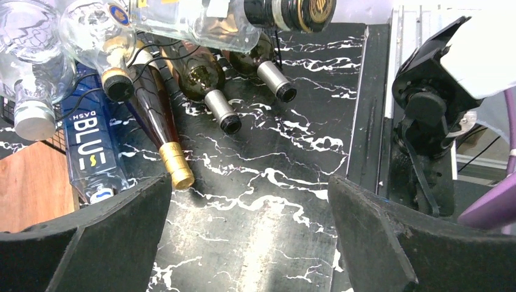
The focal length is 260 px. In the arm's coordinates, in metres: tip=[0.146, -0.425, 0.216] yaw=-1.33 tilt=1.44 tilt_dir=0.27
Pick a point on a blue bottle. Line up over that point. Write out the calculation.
Blue bottle: pixel (95, 167)
Going straight down, the gripper lands at: (280, 249)
Gap right in the picture ≈ -0.222 m
Gap up in the picture ≈ 0.089 m
Picture right, in the arm's axes = (cos(yaw), sin(yaw)) = (cos(-1.33), sin(-1.33)) = (0.238, -0.971)
Picture up, in the arm's axes = (-sin(yaw), cos(yaw)) = (0.971, 0.238)
Move = gap right × picture right + gap up × picture up = -0.222 × (0.238, -0.971) + 0.089 × (0.971, 0.238) = (0.034, 0.237) m
Target = tip + move = (0.146, -0.425) + (0.034, 0.237) = (0.180, -0.188) m
Distance to move = √(0.034² + 0.237²) = 0.239 m
Lined up before the move (within 0.02 m)? 0.239 ≥ 0.02, so no
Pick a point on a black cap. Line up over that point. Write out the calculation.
Black cap: pixel (230, 124)
Going straight down, the gripper lands at: (280, 249)
Gap right in the picture ≈ -0.053 m
Gap up in the picture ≈ 0.147 m
Picture right, in the arm's axes = (cos(yaw), sin(yaw)) = (cos(-1.33), sin(-1.33)) = (0.238, -0.971)
Picture up, in the arm's axes = (-sin(yaw), cos(yaw)) = (0.971, 0.238)
Move = gap right × picture right + gap up × picture up = -0.053 × (0.238, -0.971) + 0.147 × (0.971, 0.238) = (0.130, 0.086) m
Target = tip + move = (0.146, -0.425) + (0.130, 0.086) = (0.276, -0.339) m
Distance to move = √(0.130² + 0.086²) = 0.156 m
Lined up before the move (within 0.02 m)? 0.156 ≥ 0.02, so no
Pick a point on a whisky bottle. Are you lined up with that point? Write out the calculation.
Whisky bottle: pixel (198, 72)
Going straight down, the gripper lands at: (280, 249)
Gap right in the picture ≈ -0.106 m
Gap up in the picture ≈ 0.243 m
Picture right, in the arm's axes = (cos(yaw), sin(yaw)) = (cos(-1.33), sin(-1.33)) = (0.238, -0.971)
Picture up, in the arm's axes = (-sin(yaw), cos(yaw)) = (0.971, 0.238)
Move = gap right × picture right + gap up × picture up = -0.106 × (0.238, -0.971) + 0.243 × (0.971, 0.238) = (0.211, 0.161) m
Target = tip + move = (0.146, -0.425) + (0.211, 0.161) = (0.357, -0.264) m
Distance to move = √(0.211² + 0.161²) = 0.265 m
Lined up (within 0.02 m)? 0.265 ≥ 0.02, so no
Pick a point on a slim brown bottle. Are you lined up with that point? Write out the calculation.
Slim brown bottle: pixel (147, 104)
Going straight down, the gripper lands at: (280, 249)
Gap right in the picture ≈ -0.184 m
Gap up in the picture ≈ 0.200 m
Picture right, in the arm's axes = (cos(yaw), sin(yaw)) = (cos(-1.33), sin(-1.33)) = (0.238, -0.971)
Picture up, in the arm's axes = (-sin(yaw), cos(yaw)) = (0.971, 0.238)
Move = gap right × picture right + gap up × picture up = -0.184 × (0.238, -0.971) + 0.200 × (0.971, 0.238) = (0.150, 0.226) m
Target = tip + move = (0.146, -0.425) + (0.150, 0.226) = (0.296, -0.199) m
Distance to move = √(0.150² + 0.226²) = 0.271 m
Lined up (within 0.02 m)? 0.271 ≥ 0.02, so no
